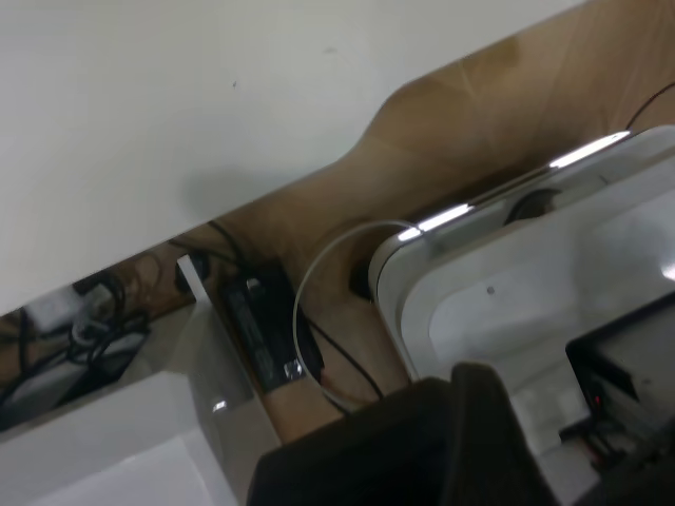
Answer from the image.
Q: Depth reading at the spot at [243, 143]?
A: about 0.4 meters
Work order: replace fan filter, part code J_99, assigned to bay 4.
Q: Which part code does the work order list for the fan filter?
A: The part code is J_99.
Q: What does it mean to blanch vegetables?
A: Boil them briefly, then cool them quickly
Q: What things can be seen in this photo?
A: There is a white surface, a brown floor, white containers, cables, a black power brick and some dark equipment.
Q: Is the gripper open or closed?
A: It isn't clear from this photo whether the gripper is open or closed.
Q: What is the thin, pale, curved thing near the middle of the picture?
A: It looks like a cable or thin tube.
